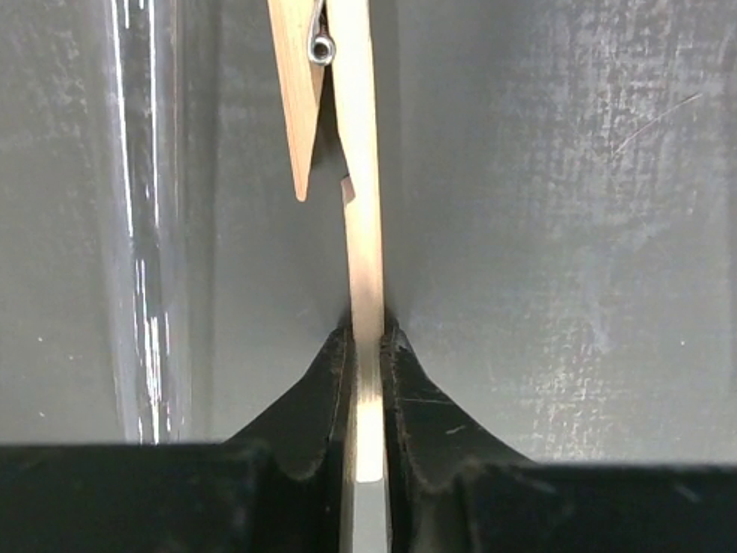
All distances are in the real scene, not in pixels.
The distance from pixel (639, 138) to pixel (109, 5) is 0.107 m.
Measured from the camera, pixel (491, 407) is 0.163 m away.
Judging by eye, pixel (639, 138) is 0.120 m from the camera.
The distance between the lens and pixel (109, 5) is 0.106 m.
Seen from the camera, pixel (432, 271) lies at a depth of 0.139 m.
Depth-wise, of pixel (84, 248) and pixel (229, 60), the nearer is pixel (229, 60).
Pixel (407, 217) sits 0.131 m from the camera.
